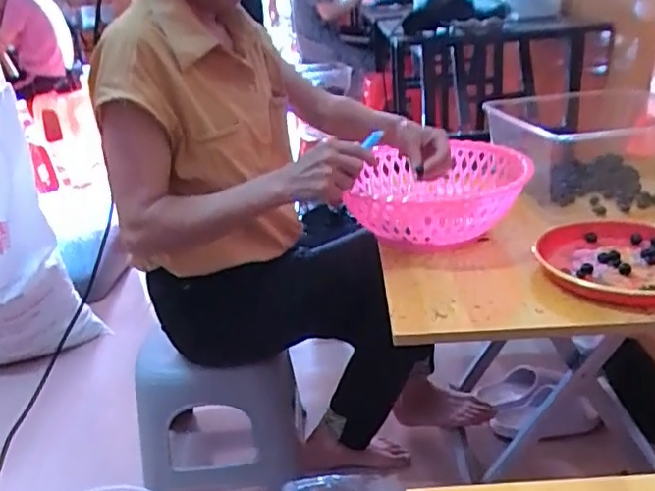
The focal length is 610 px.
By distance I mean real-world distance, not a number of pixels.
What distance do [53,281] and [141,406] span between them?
68.8cm

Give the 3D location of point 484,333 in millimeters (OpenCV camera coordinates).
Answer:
(183, 102, 709)

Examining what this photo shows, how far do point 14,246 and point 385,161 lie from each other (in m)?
1.00

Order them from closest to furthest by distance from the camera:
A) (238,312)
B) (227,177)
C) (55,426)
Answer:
(227,177), (238,312), (55,426)

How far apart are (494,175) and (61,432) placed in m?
1.38

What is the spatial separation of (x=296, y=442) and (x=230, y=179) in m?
0.55

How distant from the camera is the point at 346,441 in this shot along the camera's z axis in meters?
1.20

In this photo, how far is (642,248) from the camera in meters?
0.84

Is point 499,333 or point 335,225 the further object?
point 335,225

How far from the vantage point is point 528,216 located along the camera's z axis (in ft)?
3.44

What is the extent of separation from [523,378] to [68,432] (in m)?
1.24

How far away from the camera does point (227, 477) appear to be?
43.30 inches

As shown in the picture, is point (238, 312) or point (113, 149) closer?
point (113, 149)

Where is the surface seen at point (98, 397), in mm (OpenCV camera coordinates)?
(-644, 427, 1703)

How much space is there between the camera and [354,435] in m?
1.19

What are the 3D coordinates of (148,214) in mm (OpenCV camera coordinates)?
(-251, -43, 849)

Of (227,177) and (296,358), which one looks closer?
(227,177)

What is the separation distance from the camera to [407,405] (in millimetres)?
1210

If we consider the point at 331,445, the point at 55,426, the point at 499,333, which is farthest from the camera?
the point at 55,426

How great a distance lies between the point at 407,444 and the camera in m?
1.26

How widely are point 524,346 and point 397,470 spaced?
1.474 feet

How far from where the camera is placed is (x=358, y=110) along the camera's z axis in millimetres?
1001

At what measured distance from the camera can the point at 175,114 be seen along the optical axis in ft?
2.71
